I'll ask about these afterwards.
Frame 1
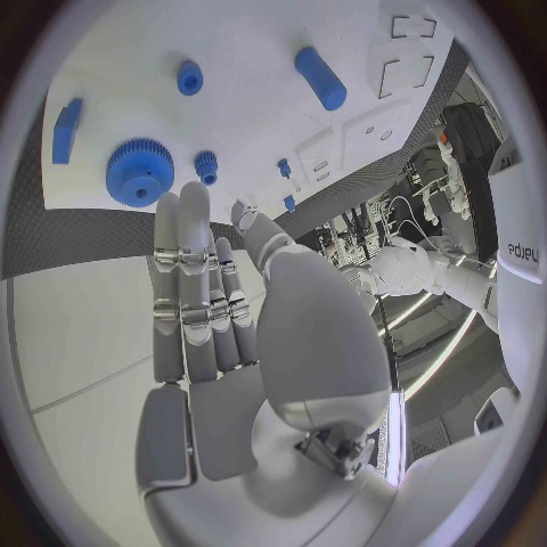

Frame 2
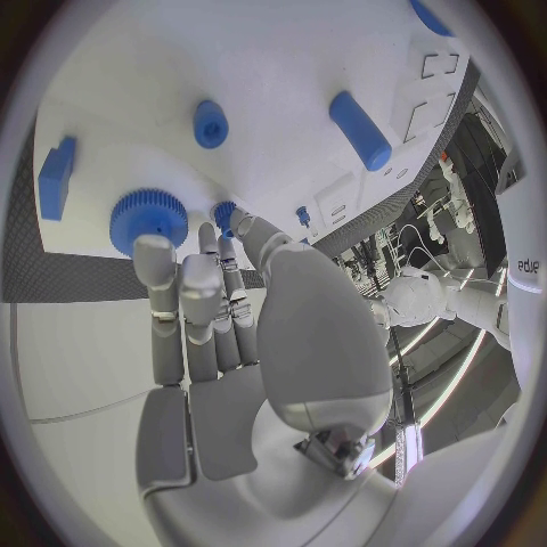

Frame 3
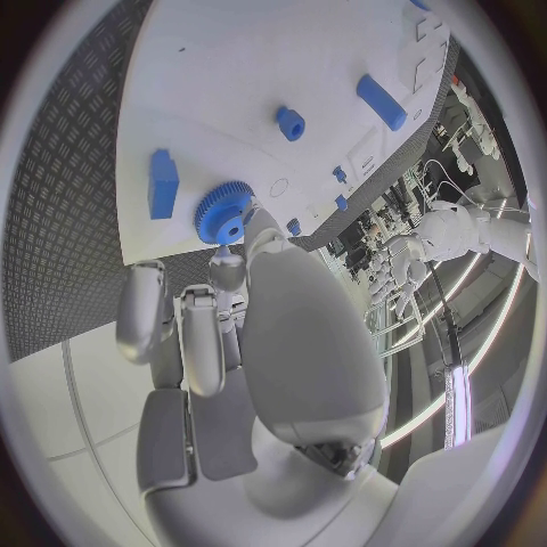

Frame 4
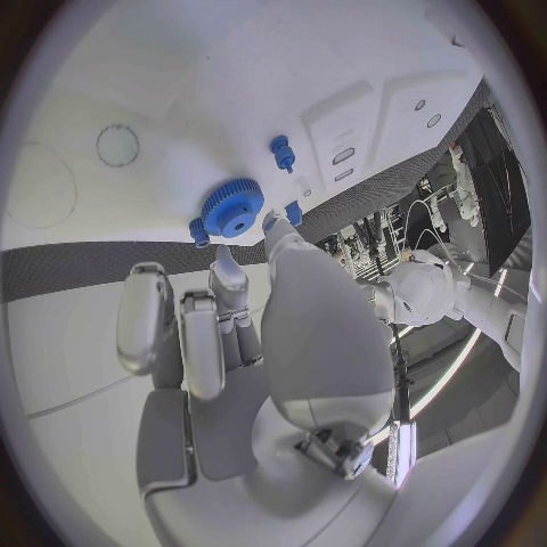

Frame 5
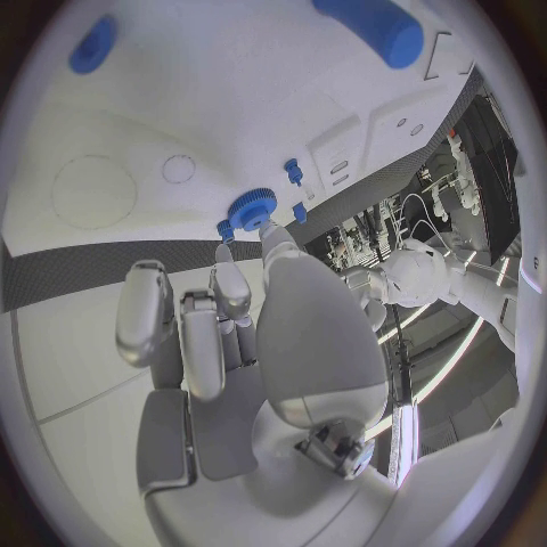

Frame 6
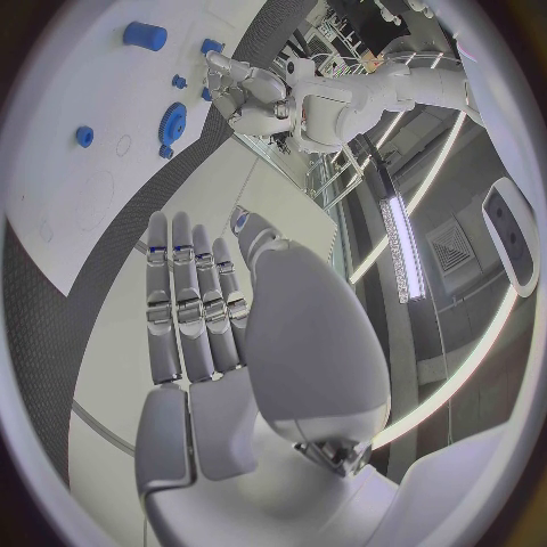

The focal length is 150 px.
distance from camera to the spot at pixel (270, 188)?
117.9 centimetres
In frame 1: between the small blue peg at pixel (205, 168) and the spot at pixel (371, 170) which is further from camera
the spot at pixel (371, 170)
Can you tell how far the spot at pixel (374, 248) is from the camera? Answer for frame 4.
63.2 centimetres
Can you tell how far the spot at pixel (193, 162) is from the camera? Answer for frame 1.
12.4 centimetres
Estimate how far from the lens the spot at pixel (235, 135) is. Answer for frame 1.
11.8 centimetres
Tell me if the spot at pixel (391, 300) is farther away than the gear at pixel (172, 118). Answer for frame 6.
yes
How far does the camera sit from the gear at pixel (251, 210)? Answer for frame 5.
16.6 centimetres
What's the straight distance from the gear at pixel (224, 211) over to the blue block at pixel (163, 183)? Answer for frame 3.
6.3 centimetres
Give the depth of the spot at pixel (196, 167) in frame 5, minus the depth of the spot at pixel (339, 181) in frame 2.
-6.2 centimetres
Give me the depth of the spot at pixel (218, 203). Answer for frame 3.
11.0 centimetres
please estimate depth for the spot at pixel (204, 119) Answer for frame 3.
6.4 centimetres
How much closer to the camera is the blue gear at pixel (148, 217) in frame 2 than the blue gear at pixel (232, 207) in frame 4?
4.6 centimetres
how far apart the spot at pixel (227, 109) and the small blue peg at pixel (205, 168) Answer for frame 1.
4.7 centimetres
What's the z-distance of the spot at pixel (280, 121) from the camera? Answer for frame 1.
12.2 centimetres
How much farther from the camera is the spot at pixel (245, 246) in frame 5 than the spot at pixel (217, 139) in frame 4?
27.9 centimetres
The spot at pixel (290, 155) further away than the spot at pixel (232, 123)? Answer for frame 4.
yes
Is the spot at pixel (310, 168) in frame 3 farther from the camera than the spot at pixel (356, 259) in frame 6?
no
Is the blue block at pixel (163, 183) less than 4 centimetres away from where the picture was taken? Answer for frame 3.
no
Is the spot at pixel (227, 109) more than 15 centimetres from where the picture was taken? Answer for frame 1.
no
